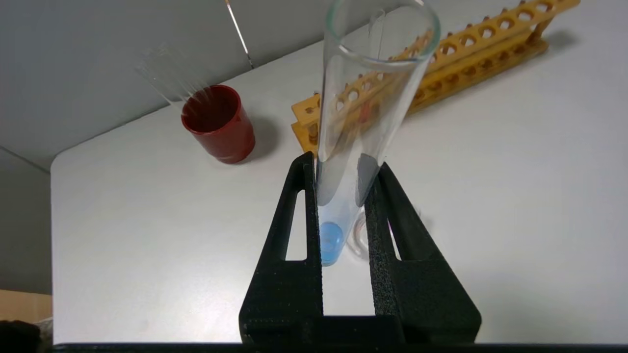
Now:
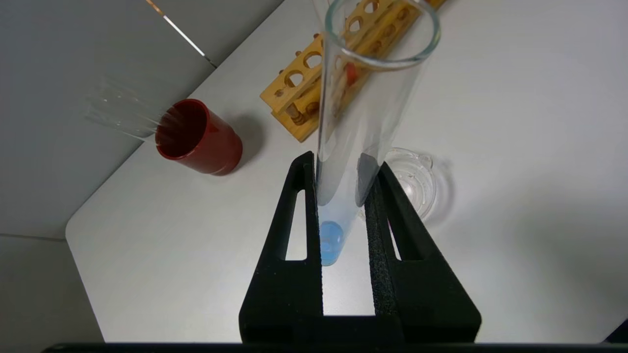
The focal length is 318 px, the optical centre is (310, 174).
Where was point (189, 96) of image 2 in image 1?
[222, 83]
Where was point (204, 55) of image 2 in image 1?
[247, 53]
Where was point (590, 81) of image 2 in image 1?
[564, 194]
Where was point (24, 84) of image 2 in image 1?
[85, 18]
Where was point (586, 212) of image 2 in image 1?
[531, 300]
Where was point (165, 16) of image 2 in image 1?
[231, 12]
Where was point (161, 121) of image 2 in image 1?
[195, 95]
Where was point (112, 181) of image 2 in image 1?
[118, 132]
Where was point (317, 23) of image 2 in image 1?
[356, 65]
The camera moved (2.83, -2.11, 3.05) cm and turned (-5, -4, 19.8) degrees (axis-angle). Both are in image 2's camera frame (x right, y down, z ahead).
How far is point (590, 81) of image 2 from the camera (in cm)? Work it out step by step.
In image 1: (564, 194)
Lens distortion: small
With the camera's turn undone = (564, 194) rotated by (5, 4, -19.8) degrees = (591, 70)
Disparity in y = 70 - 81 = -11 px
Pixels from centre = 70 - 174 = -104 px
Depth = (focal length * move down - pixels from centre * move ahead) / disparity = (318 * (-2.11) - (-104) * 3.05) / (-11) = (-670.98 - (-317.2)) / (-11) = -353.78 / (-11) = 32.2 cm
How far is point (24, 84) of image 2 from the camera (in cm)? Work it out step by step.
In image 1: (85, 18)
Lens distortion: small
With the camera's turn undone = (85, 18) rotated by (5, 4, -19.8) degrees = (67, 74)
Disparity in x = 67 - 24 = 43 px
Pixels from centre = 67 - 310 = -243 px
Depth = (focal length * move right - pixels from centre * move ahead) / disparity = (318 * 2.83 - (-243) * 3.05) / 43 = (899.94 - (-741.15)) / 43 = 1641.09 / 43 = 38.2 cm
